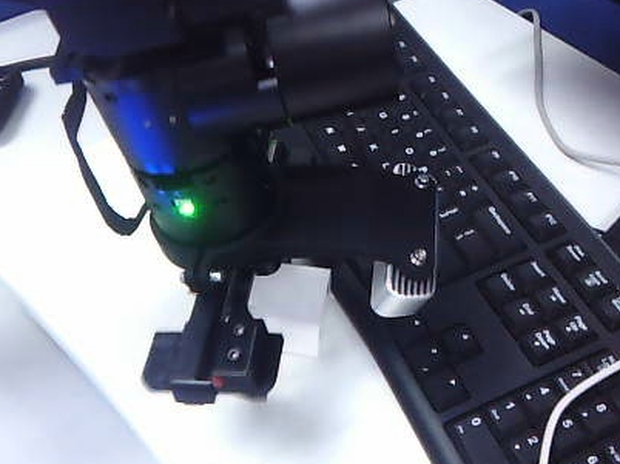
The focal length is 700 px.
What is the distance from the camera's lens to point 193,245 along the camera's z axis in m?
0.306

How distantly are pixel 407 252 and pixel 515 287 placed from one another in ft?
0.407

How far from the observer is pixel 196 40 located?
248 millimetres

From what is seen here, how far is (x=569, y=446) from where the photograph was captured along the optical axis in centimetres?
34.3

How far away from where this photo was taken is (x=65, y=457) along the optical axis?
0.385 metres

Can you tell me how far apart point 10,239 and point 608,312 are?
38.0 cm

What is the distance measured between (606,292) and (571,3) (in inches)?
12.02

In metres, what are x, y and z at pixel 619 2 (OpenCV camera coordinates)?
(0.176, -0.131, 0.400)

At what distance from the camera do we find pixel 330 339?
16.14 inches

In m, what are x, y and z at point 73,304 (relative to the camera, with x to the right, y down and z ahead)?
(-0.147, 0.045, 0.436)

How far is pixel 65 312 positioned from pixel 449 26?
0.396 metres

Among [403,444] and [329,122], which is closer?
[403,444]

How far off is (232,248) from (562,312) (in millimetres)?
193

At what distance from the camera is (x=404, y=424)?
0.377 meters

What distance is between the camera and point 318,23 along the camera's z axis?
0.247 m

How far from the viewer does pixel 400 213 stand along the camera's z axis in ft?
1.022

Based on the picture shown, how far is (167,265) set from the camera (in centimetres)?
45.2

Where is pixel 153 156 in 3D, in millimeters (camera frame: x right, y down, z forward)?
(-61, -30, 273)

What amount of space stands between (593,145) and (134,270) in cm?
33.5

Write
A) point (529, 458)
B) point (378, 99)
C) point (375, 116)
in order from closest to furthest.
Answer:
1. point (378, 99)
2. point (529, 458)
3. point (375, 116)

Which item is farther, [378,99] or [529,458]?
[529,458]

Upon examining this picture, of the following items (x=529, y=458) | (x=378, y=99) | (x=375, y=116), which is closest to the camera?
(x=378, y=99)

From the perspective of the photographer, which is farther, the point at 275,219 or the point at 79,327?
the point at 79,327
